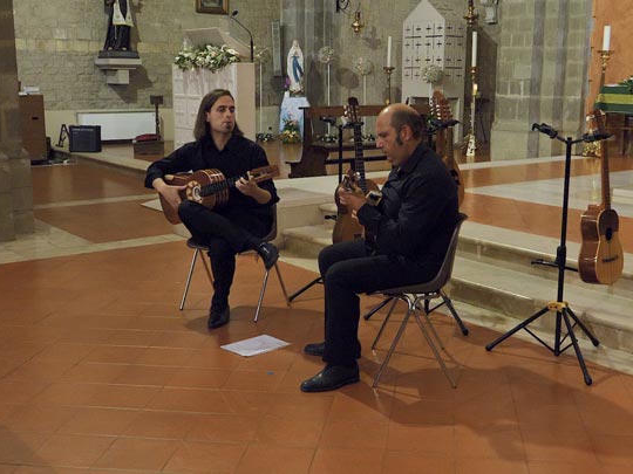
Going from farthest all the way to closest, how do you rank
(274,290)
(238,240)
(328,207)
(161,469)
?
(328,207) → (274,290) → (238,240) → (161,469)

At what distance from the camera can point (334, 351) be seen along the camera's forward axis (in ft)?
12.4

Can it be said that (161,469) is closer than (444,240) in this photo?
Yes

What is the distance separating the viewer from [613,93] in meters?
7.75

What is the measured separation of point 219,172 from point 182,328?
0.94 m

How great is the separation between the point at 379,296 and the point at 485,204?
2.27 m

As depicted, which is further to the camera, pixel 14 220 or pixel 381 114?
pixel 14 220

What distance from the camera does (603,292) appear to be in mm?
4813

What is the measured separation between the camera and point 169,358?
420 centimetres

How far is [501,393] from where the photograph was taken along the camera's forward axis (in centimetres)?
371

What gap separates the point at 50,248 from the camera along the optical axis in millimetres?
6811

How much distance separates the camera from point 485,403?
361 centimetres

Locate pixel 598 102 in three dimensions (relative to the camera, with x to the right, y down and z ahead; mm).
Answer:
(2833, -1355, 7928)

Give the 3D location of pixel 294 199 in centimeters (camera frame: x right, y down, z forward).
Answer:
(-19, -32, 689)

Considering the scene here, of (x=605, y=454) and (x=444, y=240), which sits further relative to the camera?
(x=444, y=240)

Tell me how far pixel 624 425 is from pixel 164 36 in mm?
14389

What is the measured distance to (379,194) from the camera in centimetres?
373

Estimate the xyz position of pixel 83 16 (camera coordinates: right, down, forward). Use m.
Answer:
(-4.40, -4.17, 15.25)

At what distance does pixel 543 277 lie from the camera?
5150mm

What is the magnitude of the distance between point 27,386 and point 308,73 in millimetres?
13304

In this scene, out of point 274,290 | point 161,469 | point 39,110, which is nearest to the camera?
point 161,469

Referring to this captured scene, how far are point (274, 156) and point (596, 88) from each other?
5.13 meters

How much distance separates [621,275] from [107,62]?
12.6 meters
